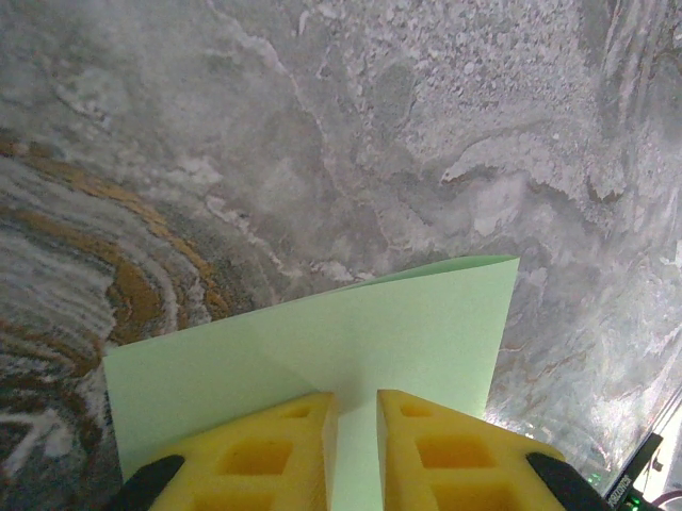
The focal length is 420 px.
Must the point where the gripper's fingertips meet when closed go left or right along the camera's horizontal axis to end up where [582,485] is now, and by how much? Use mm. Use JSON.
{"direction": "right", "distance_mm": 30}

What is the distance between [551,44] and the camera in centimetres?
10.9

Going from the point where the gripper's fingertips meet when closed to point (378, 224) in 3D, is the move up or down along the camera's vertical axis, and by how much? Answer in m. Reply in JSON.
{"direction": "up", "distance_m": 0.042}

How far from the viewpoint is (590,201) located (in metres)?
0.15

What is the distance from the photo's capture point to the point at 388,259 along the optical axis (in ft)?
0.30

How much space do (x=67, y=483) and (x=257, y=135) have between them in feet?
0.19

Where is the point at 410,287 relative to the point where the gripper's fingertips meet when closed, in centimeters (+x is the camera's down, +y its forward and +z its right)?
(-2.8, 0.5, 1.4)

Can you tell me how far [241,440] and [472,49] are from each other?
0.296ft

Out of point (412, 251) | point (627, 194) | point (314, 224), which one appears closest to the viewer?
point (314, 224)

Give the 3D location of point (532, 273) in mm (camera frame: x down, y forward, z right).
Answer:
(6, 139, 62)

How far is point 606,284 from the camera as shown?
192 millimetres

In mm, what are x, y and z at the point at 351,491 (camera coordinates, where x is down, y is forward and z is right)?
(60, 106, 1)

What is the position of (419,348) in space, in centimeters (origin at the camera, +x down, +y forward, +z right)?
(2.4, 10.7, 1.9)

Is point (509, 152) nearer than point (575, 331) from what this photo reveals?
Yes

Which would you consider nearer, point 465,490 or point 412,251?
point 465,490

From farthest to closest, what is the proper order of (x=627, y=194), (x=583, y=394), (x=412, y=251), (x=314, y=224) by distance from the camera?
(x=583, y=394) > (x=627, y=194) > (x=412, y=251) > (x=314, y=224)

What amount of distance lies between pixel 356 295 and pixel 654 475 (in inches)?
20.04

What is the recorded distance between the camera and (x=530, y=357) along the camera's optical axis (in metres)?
0.16

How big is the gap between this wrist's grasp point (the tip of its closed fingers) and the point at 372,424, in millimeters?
14

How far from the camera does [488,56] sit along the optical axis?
9.4 centimetres

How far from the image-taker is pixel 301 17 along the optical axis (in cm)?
6.4

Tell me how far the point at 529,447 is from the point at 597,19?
4.77 inches

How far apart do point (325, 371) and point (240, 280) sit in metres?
0.03

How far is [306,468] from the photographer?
6.1 cm

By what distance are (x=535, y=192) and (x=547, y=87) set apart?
0.03 metres

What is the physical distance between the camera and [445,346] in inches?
4.50

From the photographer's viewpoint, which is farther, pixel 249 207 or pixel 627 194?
pixel 627 194
